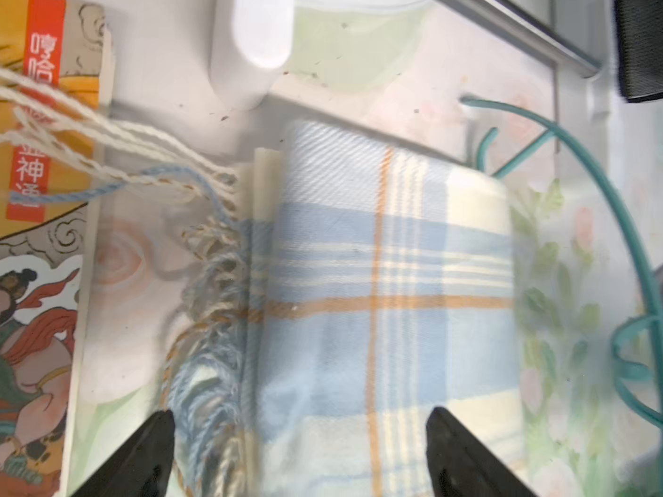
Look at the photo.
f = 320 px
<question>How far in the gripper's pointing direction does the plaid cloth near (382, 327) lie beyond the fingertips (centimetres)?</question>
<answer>approx. 6.5 centimetres</answer>
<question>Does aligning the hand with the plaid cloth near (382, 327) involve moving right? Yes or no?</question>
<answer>yes</answer>
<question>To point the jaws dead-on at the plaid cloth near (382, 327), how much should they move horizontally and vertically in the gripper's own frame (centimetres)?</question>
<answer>right 4.4 centimetres, down 2.7 centimetres</answer>
